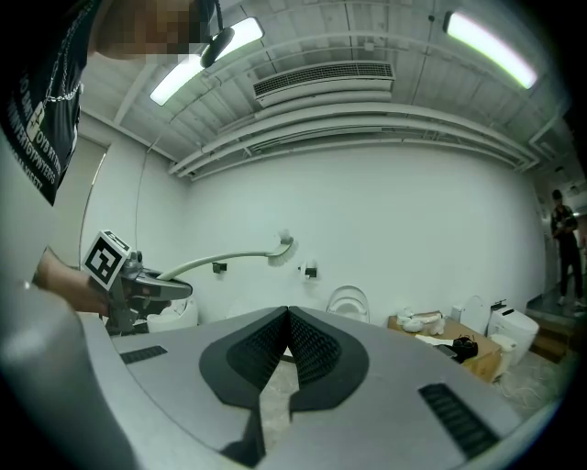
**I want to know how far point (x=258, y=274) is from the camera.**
1462mm.

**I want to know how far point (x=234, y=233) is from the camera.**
1648mm.

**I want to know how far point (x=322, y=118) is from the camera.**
1145mm.

